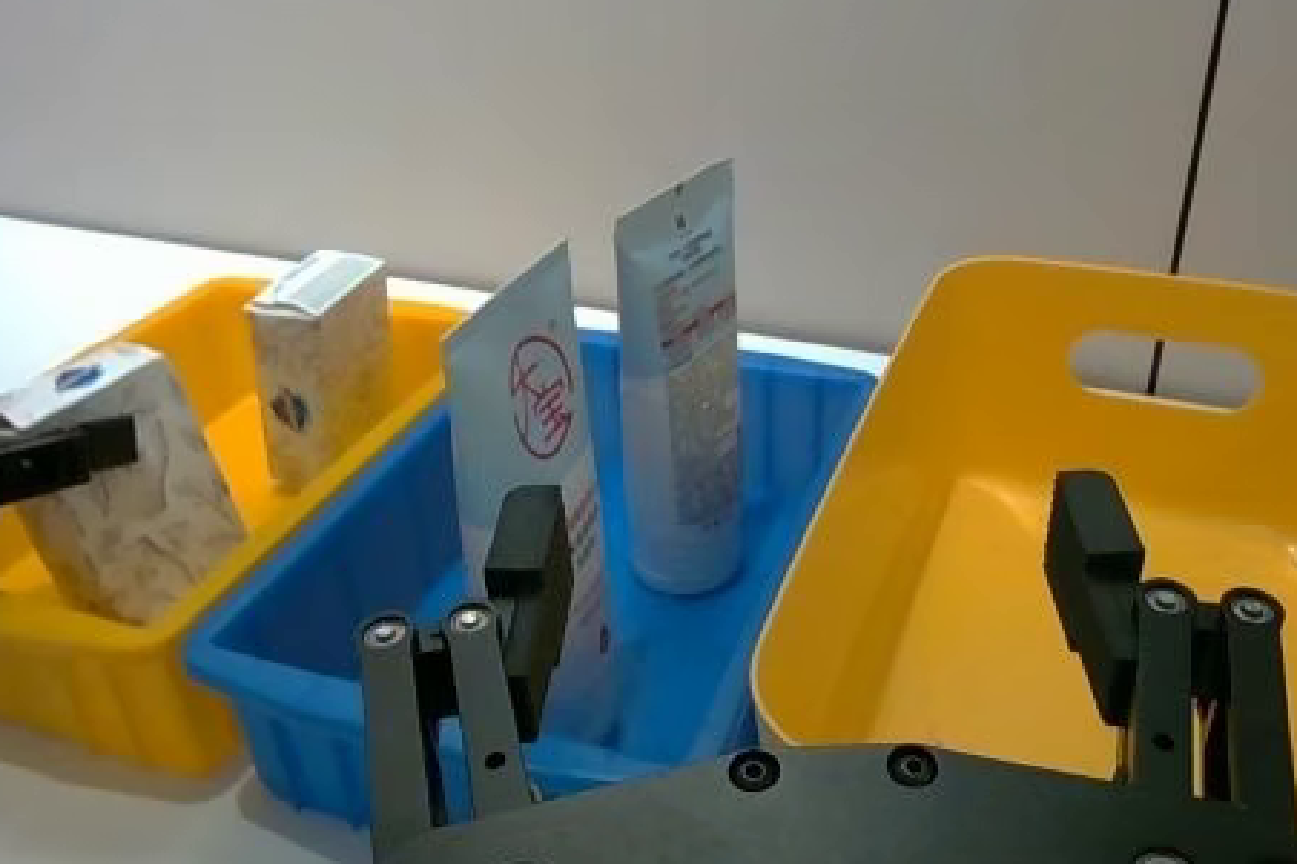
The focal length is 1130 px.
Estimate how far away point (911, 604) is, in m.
0.438
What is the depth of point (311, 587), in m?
0.394
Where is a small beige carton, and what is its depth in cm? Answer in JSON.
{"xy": [322, 314], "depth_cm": 47.0}
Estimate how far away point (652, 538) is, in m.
0.443
